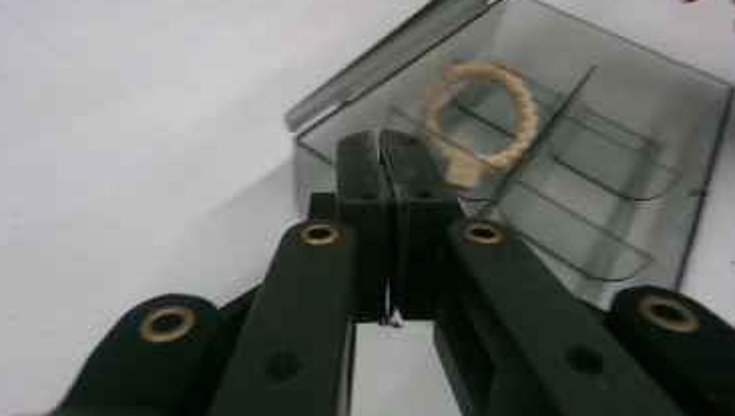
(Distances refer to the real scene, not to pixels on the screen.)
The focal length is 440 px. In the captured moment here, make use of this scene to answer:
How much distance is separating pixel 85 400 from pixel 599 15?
16.38 inches

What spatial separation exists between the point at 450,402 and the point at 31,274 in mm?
150

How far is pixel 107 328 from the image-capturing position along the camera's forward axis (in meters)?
0.141

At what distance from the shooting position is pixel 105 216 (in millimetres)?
166

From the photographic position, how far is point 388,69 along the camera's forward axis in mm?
182

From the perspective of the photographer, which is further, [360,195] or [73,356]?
[73,356]

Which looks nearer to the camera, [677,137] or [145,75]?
[145,75]

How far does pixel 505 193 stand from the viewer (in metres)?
0.203

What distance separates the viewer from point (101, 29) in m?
0.241

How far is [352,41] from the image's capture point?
0.272m

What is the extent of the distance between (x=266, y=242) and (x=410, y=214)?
0.100 m

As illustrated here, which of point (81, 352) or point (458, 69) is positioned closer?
point (81, 352)

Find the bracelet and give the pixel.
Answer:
(480, 113)

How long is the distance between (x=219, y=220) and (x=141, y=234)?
2.9 cm

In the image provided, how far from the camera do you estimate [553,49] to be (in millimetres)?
256

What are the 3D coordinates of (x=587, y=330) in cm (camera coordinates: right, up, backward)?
(2.8, -1.6, -5.6)

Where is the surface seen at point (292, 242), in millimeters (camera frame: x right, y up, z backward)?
(-13, -6, -74)

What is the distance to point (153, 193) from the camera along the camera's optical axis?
0.176 meters
